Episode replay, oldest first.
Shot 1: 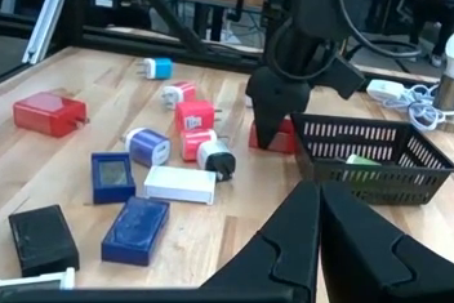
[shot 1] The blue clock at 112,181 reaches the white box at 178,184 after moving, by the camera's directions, 5.6 cm right, 0.4 cm down and 1.0 cm forward.
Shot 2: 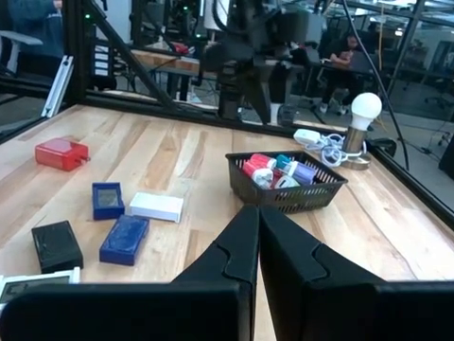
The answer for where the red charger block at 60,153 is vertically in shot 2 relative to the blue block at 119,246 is up.
